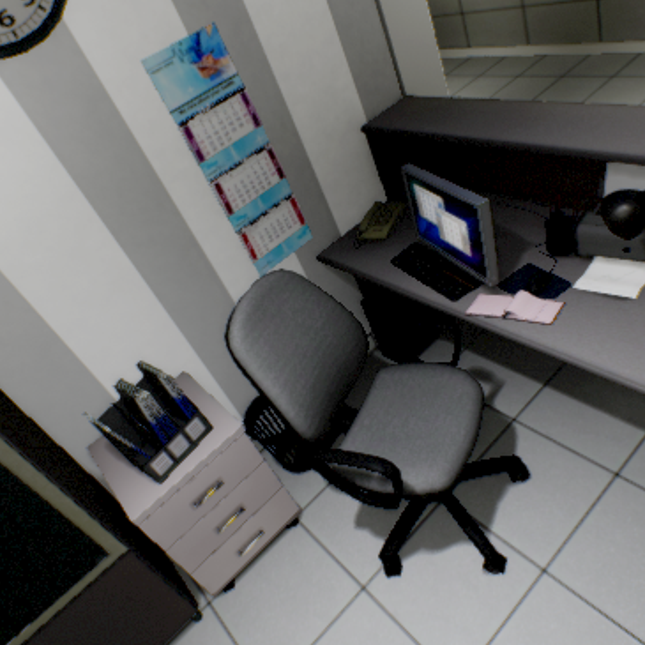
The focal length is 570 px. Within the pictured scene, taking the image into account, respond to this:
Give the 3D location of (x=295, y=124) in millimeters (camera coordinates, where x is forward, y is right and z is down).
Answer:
(2576, -112, -910)

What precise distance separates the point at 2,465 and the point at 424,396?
4.60 ft

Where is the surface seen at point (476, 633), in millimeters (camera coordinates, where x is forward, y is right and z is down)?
(2022, 557, 1107)

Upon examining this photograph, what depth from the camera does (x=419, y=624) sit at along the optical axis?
2120 millimetres

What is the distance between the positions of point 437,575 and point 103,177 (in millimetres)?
2004

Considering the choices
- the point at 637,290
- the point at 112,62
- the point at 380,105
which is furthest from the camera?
the point at 380,105

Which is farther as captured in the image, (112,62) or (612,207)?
(112,62)

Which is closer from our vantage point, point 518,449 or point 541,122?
point 541,122

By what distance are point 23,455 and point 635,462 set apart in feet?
7.32

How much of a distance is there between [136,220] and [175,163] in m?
0.28

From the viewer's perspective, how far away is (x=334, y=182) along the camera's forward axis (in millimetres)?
2808

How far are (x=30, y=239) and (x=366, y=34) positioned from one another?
1.74 meters

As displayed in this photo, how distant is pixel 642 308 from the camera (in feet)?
5.93

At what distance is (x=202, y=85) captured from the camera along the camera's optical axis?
7.44 feet

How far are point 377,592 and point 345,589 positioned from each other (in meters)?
0.14

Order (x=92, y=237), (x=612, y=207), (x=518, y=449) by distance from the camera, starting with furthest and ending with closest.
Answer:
(x=518, y=449), (x=92, y=237), (x=612, y=207)

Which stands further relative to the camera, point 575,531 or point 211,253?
point 211,253

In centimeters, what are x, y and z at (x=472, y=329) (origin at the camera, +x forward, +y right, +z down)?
(315, 86, 4)

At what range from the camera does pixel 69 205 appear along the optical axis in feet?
7.03

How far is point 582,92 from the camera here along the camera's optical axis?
4.78m

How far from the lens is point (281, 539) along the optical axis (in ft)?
8.59

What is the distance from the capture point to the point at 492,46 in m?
6.16

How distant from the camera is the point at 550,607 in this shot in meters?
1.99
